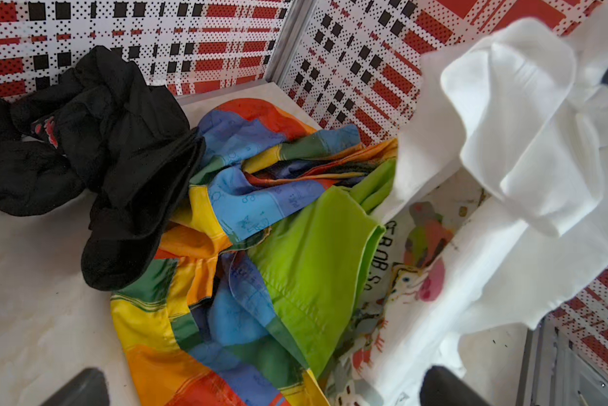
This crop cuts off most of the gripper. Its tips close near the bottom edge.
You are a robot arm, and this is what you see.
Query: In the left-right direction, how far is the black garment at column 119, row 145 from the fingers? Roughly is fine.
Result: 163 millimeters to the left
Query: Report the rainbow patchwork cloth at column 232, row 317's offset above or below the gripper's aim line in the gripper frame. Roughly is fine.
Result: 164 millimeters down
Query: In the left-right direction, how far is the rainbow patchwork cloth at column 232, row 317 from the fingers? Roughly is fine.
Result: 26 millimeters to the left
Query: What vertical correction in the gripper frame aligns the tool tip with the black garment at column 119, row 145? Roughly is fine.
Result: 31 millimeters down
